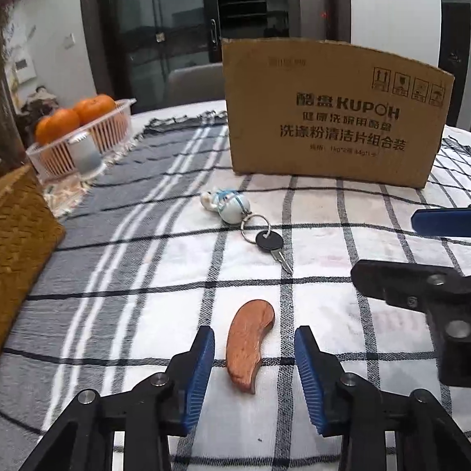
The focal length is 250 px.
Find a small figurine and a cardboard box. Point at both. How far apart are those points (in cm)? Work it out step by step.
Small figurine: pixel (232, 205), depth ≈ 19.8 cm
Cardboard box: pixel (312, 107), depth ≈ 19.8 cm
Gap in the image plane ≈ 12.4 cm
Depth gap = 19.8 - 19.8 = 0.0 cm
Total distance = √(gap in the image plane² + depth gap²) = √(12.4² + 0.0²) = 12.4 cm
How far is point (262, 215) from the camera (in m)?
0.22
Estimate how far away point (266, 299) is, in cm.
16.6
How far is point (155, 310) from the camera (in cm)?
16.3
